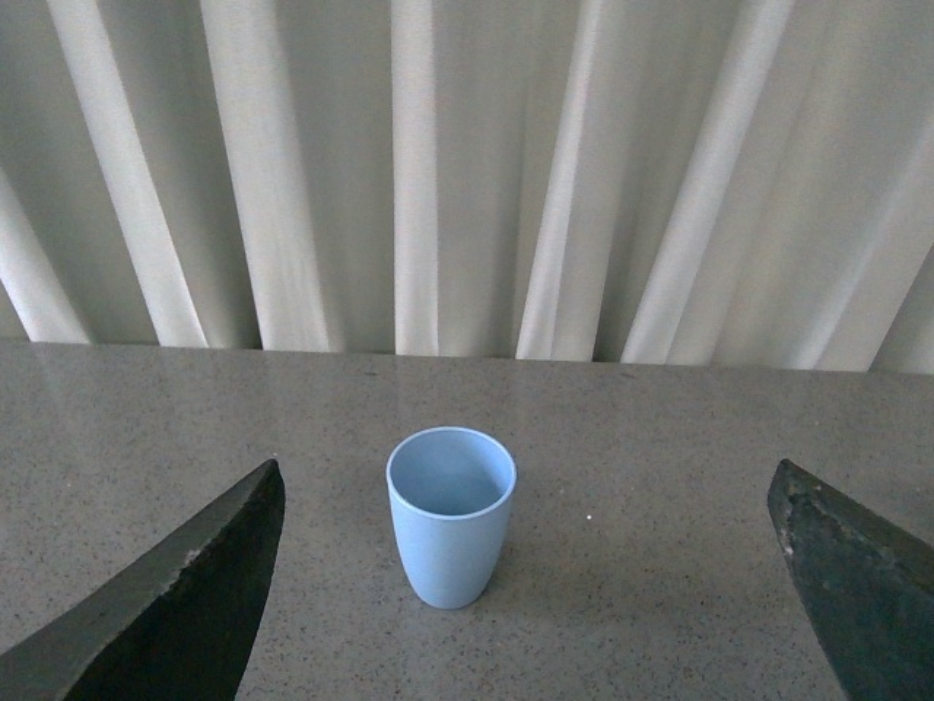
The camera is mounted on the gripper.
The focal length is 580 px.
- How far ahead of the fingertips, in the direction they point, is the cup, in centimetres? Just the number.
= 23.3
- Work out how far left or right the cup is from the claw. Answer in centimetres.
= left: 2.1
